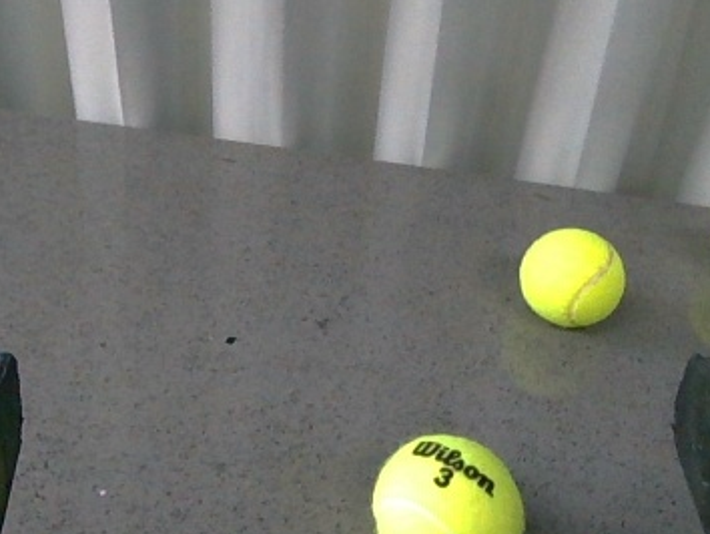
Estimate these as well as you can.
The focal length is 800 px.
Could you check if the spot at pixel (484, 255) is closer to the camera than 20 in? No
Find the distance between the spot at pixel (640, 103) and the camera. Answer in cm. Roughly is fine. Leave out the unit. 69
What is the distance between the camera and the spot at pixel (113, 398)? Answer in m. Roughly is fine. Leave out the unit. 0.47
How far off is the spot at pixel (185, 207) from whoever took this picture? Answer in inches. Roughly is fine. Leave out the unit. 26
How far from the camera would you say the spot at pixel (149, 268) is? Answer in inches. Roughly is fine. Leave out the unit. 23
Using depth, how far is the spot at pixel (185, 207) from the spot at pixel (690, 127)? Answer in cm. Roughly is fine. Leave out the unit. 43
